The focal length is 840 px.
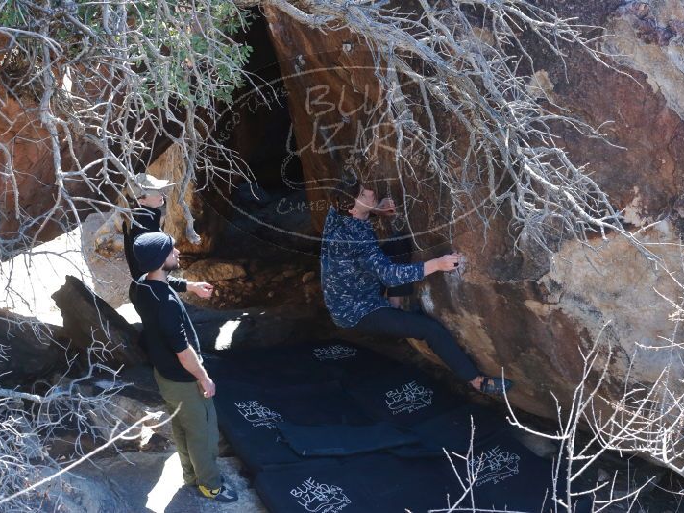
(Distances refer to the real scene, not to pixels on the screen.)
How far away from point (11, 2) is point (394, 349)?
3151 mm

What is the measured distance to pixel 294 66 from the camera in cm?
558

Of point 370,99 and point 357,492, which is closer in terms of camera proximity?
point 357,492

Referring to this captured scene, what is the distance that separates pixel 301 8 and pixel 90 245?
5.49m

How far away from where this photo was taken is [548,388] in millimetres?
4422

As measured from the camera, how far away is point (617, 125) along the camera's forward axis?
391 centimetres

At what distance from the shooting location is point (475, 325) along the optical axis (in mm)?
4492

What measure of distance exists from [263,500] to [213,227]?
4.36 meters

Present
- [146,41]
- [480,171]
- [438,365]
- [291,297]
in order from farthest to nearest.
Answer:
[291,297], [438,365], [480,171], [146,41]

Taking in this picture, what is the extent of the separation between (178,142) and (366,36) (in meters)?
1.01

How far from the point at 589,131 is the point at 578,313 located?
0.88 metres

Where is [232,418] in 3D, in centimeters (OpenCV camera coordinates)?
(-57, 85, 442)

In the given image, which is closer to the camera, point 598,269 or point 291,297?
point 598,269

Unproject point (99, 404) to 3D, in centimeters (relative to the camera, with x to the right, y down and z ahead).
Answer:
(-104, 63, 361)

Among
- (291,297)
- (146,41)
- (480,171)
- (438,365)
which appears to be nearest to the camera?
(146,41)

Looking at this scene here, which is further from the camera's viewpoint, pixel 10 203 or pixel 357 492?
pixel 10 203

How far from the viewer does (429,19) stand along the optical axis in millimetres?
3880

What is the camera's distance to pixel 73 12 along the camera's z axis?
11.2 ft

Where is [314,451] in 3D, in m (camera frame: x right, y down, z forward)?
(-0.14, 0.97, 4.18)

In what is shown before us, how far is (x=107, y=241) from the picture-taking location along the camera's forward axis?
8.85 metres

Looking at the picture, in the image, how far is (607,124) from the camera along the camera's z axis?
155 inches

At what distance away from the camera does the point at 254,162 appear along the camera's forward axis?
8299 millimetres

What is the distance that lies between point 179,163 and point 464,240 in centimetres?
388
